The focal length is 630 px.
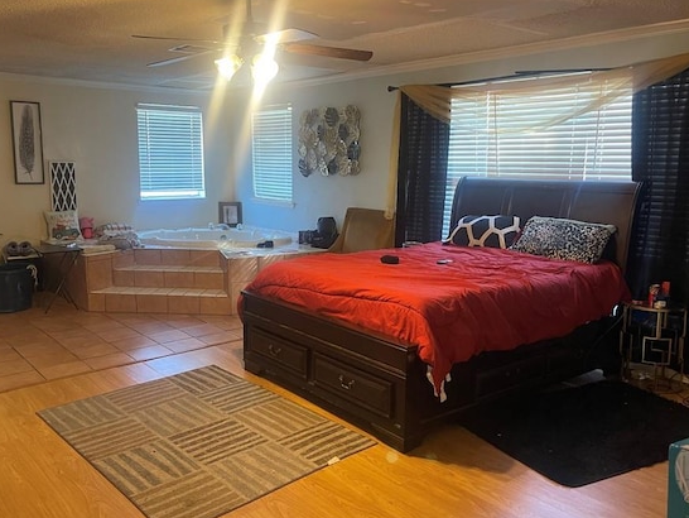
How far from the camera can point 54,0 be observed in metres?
3.21

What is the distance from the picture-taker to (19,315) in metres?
5.48

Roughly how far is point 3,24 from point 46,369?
2184mm

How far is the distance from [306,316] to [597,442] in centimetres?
163

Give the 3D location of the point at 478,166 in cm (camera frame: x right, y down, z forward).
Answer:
(107, -74, 507)

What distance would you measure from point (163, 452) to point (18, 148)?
4.32 metres

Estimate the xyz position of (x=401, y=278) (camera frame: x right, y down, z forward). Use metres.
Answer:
(0.32, 0.11, 3.51)

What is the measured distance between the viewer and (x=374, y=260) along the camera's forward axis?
408 centimetres

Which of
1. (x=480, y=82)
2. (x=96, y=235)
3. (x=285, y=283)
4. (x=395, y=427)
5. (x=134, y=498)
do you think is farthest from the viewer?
(x=96, y=235)

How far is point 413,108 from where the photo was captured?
5.39 m

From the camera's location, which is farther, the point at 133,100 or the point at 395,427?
the point at 133,100

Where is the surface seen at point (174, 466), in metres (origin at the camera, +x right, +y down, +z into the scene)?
(-0.78, 0.95, 2.88)

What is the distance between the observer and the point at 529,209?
4.54 m

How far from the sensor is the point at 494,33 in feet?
13.6

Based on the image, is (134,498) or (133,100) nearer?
(134,498)

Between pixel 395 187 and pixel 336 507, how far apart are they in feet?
11.4

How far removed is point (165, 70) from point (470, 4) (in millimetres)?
3283

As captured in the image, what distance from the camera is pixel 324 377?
347cm

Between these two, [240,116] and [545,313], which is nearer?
[545,313]

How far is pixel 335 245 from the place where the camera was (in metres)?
6.17

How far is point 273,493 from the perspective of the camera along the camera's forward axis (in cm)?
268

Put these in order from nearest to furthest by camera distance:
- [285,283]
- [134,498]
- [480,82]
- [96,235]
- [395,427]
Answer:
[134,498] → [395,427] → [285,283] → [480,82] → [96,235]

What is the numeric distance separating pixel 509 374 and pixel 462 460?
0.65 meters
